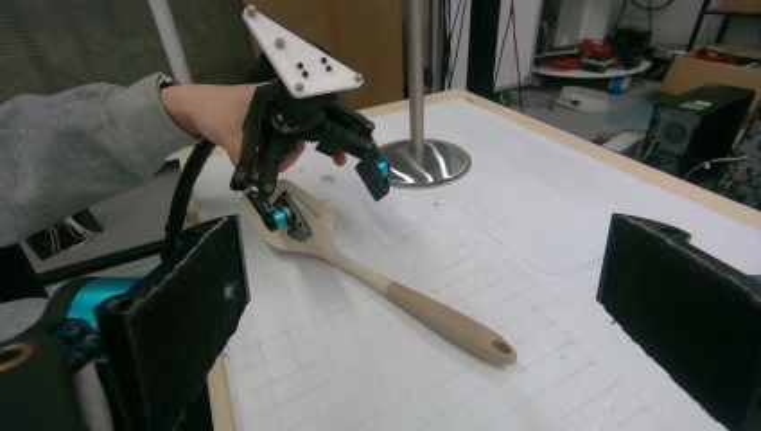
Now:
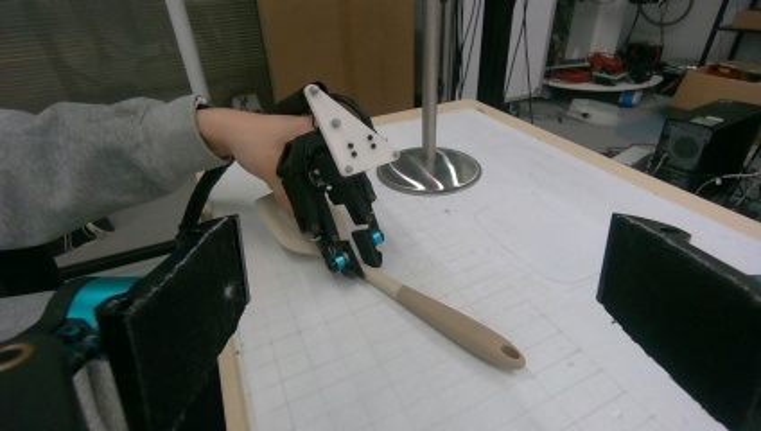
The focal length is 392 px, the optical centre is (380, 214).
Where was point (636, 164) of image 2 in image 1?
[626, 151]
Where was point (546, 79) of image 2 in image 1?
[536, 67]
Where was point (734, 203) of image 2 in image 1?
[723, 187]
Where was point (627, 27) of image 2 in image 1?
[615, 13]
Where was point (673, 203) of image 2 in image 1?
[664, 190]
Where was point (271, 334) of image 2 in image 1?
[259, 336]
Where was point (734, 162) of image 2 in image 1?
[723, 146]
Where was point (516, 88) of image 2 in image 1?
[505, 77]
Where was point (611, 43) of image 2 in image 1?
[599, 30]
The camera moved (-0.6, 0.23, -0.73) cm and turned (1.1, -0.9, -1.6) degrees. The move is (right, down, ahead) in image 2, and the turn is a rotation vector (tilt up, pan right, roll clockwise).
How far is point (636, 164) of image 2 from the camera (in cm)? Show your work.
Same point in image 1: (626, 151)
Lens distortion: small
Corrected for the turn = (626, 151) rotated by (-1.1, 0.9, 1.6) degrees = (636, 165)
Parallax in y = 165 - 164 = 1 px, too small to triangulate
Estimated depth ≈ 158.1 cm
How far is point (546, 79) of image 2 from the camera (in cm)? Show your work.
Same point in image 1: (536, 67)
Lens distortion: small
Corrected for the turn = (536, 67) rotated by (-1.1, 0.9, 1.6) degrees = (546, 79)
Parallax in x = 546 - 546 = 0 px, too small to triangulate
Estimated depth ≈ 273.3 cm
